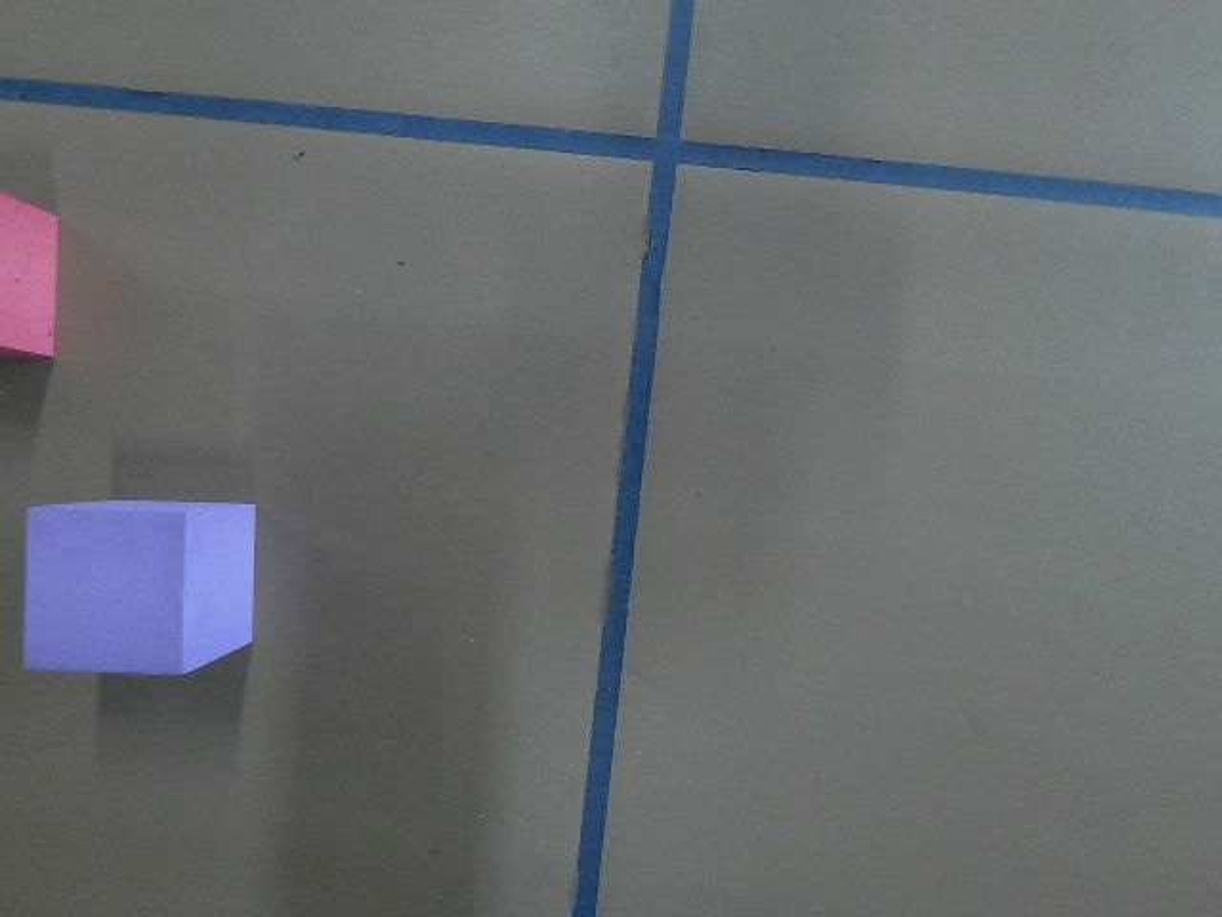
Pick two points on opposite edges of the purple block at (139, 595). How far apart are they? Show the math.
Physical size ≈ 6.3 cm
Opposite edges: (139, 501), (139, 675)
Size in pixels = 675 − 501 = 174 px
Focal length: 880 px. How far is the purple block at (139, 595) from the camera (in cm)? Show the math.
Depth = focal length × physical size ÷ size in pixels = 880 × 6.3 ÷ 174 = 31.9 cm
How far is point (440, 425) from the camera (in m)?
0.38
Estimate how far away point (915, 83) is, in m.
0.38
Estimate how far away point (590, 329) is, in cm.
38.1
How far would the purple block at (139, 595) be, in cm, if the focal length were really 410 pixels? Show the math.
Depth = focal length × physical size ÷ size in pixels = 410 × 6.3 ÷ 174 = 14.8 cm
